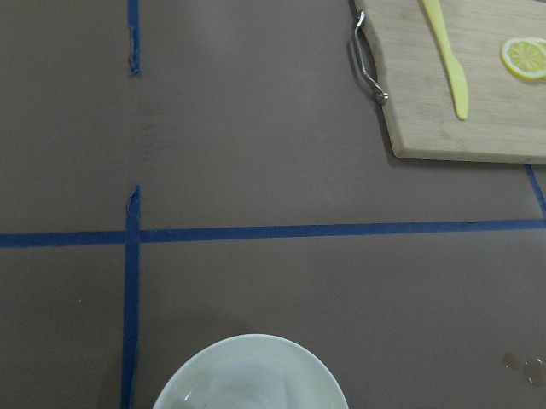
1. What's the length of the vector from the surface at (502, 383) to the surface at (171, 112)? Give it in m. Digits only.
0.354
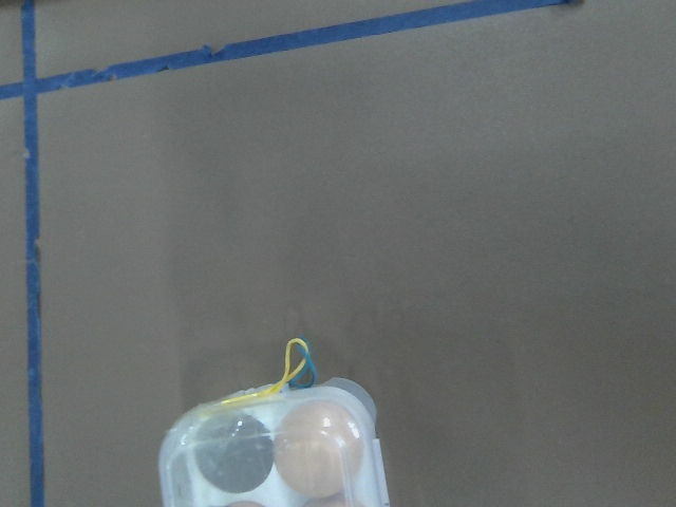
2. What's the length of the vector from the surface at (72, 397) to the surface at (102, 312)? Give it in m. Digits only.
0.058
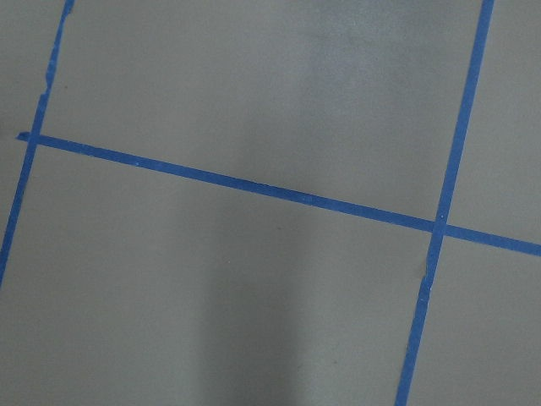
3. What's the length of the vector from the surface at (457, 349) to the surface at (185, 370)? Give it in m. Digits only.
0.249
